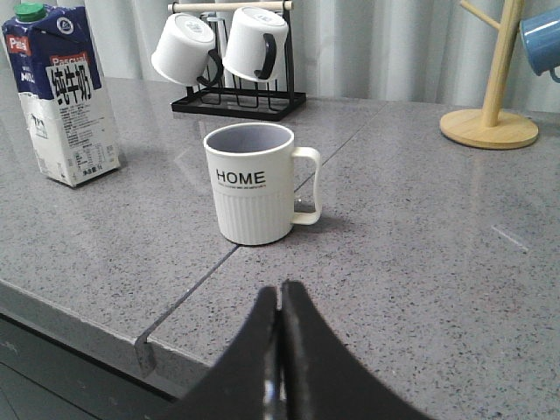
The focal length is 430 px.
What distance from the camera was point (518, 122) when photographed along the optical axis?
613 mm

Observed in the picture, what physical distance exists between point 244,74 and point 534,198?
0.43 meters

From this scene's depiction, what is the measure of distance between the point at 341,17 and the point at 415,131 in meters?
0.27

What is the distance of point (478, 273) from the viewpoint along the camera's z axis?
1.169 feet

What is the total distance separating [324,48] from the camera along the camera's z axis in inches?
31.46

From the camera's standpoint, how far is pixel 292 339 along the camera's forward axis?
8.8 centimetres

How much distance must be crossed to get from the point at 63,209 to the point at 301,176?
0.921 feet

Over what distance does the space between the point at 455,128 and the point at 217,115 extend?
39.1cm

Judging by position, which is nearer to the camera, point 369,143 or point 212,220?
point 212,220

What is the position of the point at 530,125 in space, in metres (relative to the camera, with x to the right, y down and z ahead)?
(0.351, -0.103, 0.602)

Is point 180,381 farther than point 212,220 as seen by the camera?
No

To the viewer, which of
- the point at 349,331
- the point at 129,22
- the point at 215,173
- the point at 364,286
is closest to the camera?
the point at 349,331

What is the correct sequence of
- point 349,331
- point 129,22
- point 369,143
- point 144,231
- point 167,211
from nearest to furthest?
point 349,331, point 144,231, point 167,211, point 369,143, point 129,22

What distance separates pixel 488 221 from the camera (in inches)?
16.60

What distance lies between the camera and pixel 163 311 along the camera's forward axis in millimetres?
338

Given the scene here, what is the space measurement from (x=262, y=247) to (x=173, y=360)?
134 mm

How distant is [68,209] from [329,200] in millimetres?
298

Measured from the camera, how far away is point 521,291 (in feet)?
1.10

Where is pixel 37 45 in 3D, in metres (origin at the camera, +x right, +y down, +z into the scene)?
(-0.255, -0.164, 0.462)

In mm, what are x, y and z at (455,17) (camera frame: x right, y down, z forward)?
(292, -300, 712)

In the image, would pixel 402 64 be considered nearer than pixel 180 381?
No

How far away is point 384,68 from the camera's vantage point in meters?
0.78

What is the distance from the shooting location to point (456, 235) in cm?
40.4
